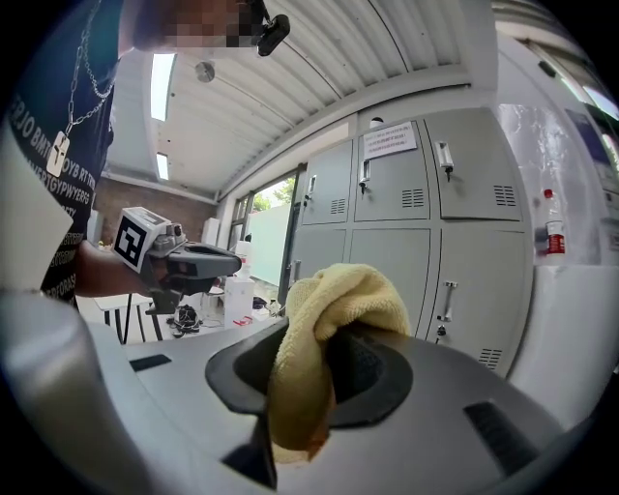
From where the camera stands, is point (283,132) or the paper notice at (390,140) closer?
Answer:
the paper notice at (390,140)
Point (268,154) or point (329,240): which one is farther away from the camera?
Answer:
point (268,154)
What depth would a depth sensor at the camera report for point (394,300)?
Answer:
78 millimetres
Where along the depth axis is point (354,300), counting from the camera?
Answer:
79 millimetres
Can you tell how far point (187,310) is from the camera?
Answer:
1753 millimetres
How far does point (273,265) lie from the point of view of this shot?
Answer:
2259 millimetres
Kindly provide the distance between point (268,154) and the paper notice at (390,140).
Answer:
2082 millimetres
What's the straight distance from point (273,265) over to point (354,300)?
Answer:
2284 millimetres
